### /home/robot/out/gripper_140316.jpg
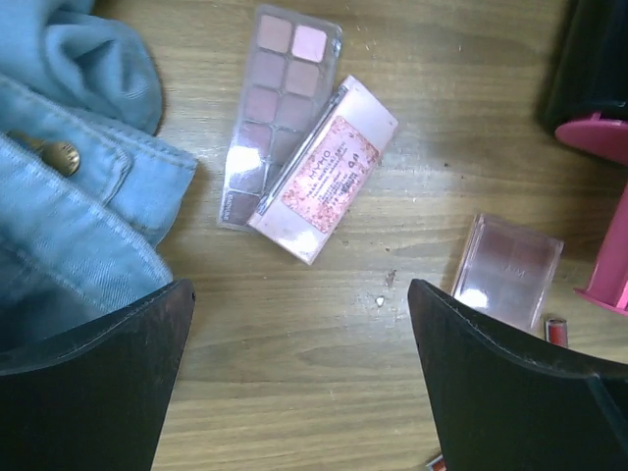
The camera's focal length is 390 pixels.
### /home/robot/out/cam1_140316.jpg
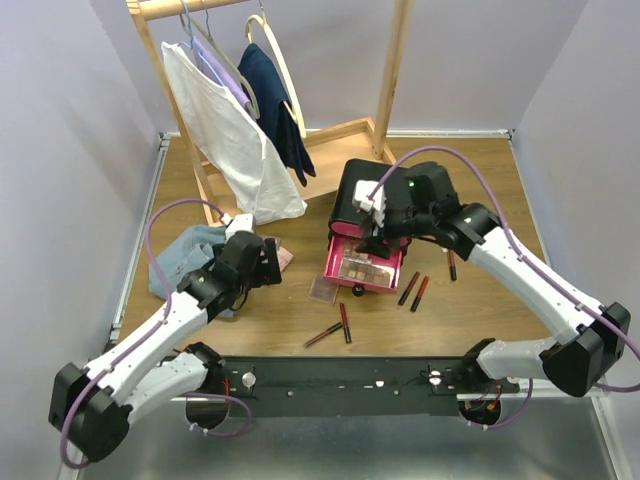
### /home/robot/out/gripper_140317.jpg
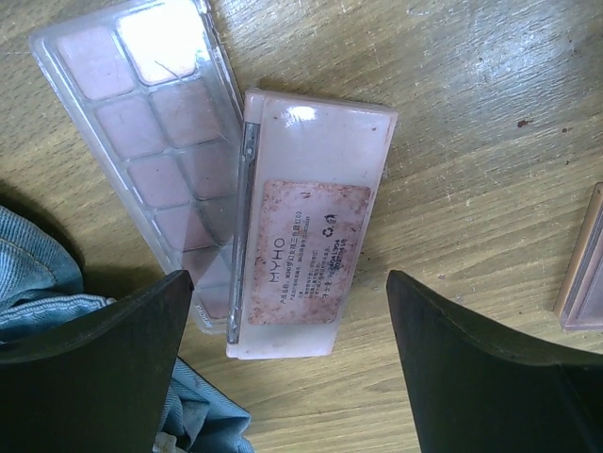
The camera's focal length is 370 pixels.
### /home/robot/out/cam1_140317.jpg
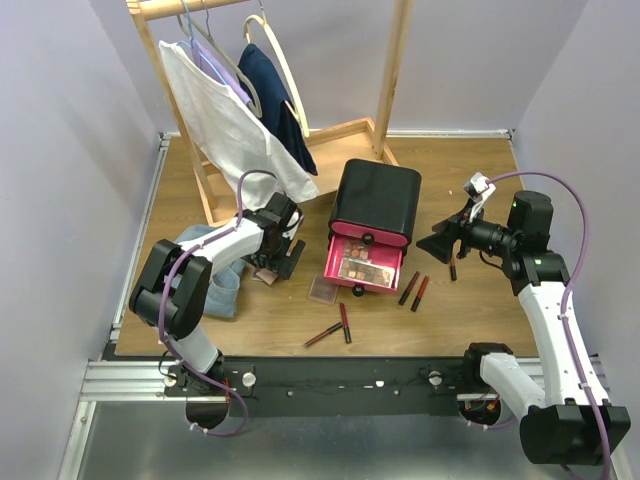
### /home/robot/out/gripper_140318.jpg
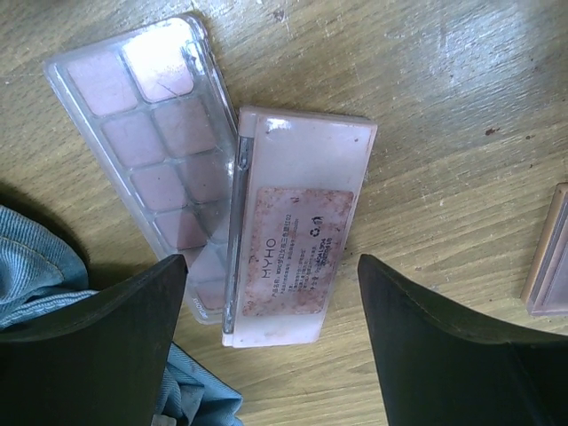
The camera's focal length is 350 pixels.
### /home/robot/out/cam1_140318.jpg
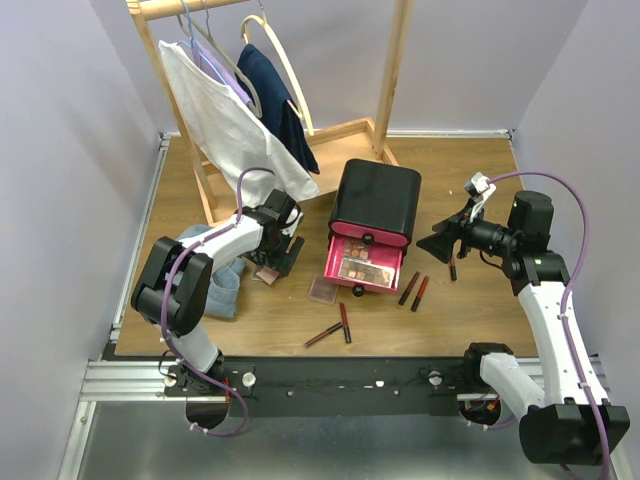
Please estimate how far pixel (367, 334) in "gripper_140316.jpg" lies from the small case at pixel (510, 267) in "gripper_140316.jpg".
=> ~10.8 cm.
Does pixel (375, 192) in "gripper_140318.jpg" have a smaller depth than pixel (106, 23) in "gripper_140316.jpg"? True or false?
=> True.
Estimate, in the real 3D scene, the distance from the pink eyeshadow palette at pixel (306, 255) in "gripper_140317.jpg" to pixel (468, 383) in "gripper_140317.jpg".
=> ~6.7 cm.
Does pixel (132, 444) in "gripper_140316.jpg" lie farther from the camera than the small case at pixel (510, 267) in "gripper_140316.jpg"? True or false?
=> False.
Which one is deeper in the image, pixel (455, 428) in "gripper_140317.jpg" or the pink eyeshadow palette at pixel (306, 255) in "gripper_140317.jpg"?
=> The pink eyeshadow palette at pixel (306, 255) in "gripper_140317.jpg".
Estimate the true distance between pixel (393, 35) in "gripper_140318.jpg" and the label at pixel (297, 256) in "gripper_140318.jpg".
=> ~8.2 cm.
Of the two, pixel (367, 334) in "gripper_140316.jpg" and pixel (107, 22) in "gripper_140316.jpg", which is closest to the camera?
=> Pixel (107, 22) in "gripper_140316.jpg".
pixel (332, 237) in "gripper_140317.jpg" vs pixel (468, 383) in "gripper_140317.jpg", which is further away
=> Pixel (332, 237) in "gripper_140317.jpg".
